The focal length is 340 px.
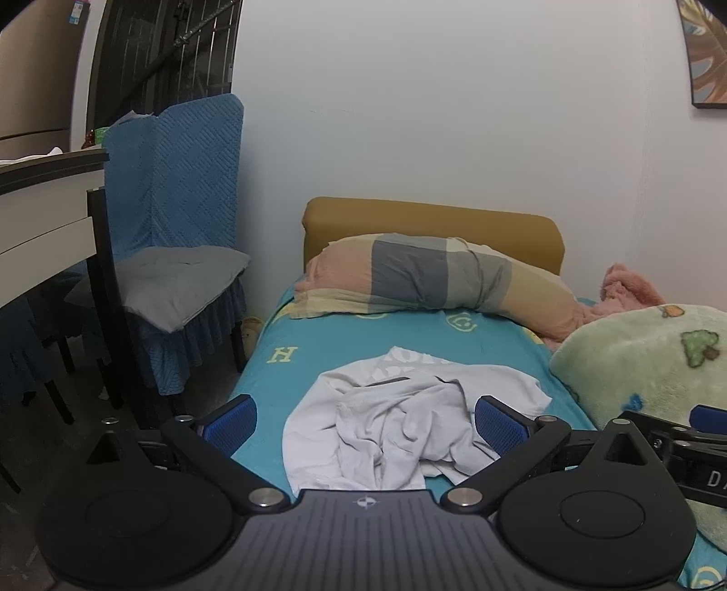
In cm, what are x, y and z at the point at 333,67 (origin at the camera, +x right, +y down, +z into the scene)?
(-11.4, -84.7, 91.7)

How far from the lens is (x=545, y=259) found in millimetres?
1068

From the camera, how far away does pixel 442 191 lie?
3.595 ft

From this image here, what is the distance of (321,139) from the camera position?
1024 mm

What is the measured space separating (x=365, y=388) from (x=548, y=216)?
41.36 inches

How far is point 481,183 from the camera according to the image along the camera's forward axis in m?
1.082

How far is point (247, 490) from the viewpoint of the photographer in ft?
0.201

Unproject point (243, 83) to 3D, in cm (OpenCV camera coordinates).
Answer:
(-43.5, -81.9, 92.8)

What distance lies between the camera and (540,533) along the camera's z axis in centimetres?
4.5

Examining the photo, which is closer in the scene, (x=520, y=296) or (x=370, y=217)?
(x=520, y=296)

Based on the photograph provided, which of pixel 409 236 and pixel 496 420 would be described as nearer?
pixel 496 420

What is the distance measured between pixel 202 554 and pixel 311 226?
1.035 m

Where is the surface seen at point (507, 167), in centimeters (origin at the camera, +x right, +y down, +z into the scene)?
(50.5, -53.1, 105.6)

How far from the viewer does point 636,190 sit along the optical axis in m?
1.002

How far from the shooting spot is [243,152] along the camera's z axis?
3.388ft

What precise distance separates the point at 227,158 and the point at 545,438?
101.9cm

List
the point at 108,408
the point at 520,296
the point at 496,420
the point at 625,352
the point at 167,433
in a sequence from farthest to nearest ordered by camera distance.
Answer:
the point at 108,408 → the point at 520,296 → the point at 625,352 → the point at 496,420 → the point at 167,433

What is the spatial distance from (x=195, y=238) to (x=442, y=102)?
934mm

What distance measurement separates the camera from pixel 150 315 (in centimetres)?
63.7

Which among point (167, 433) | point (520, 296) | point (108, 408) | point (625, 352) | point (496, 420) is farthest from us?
point (108, 408)

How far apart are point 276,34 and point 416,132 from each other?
0.638 m

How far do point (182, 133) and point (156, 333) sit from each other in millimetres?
636

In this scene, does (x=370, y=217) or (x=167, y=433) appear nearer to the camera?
(x=167, y=433)
